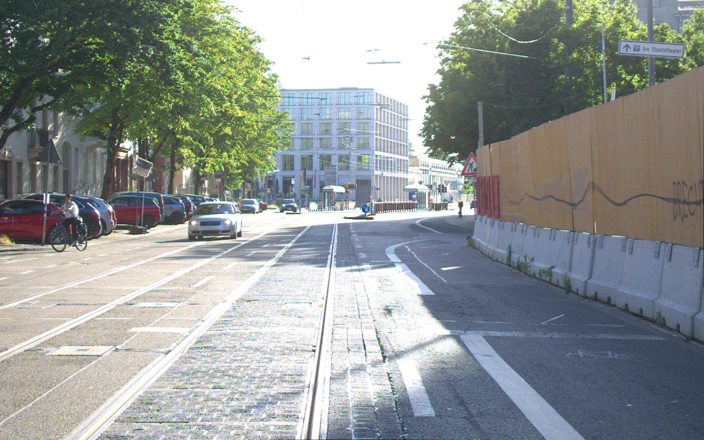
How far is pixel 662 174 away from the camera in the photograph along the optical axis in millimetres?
16571

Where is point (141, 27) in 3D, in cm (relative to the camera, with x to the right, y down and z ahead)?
(-595, -533, 3593)

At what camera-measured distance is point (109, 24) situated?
117 ft

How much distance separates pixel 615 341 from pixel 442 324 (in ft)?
7.20

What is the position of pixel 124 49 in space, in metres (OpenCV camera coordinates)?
(-6.44, -4.73, 35.92)

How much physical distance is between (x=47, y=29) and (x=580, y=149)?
56.2ft

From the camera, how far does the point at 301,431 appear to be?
8.08m

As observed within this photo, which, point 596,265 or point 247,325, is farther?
point 596,265

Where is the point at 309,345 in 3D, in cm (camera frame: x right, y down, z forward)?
(-40, 130, 1258)

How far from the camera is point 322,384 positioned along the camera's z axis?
33.5ft

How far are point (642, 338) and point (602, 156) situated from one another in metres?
6.41

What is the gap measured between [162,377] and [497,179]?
86.9 ft

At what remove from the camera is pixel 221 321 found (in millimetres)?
14985

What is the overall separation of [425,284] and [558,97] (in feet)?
107

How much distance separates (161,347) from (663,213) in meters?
7.40

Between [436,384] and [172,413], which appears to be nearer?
[172,413]

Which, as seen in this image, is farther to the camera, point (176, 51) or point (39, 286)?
point (176, 51)

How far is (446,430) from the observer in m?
8.14

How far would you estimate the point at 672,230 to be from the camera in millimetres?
16129

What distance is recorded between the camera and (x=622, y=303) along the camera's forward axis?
18.5 m

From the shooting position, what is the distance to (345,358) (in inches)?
459

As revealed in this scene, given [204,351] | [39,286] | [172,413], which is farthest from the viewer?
[39,286]

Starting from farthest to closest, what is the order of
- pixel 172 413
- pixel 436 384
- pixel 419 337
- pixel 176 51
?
1. pixel 176 51
2. pixel 419 337
3. pixel 436 384
4. pixel 172 413
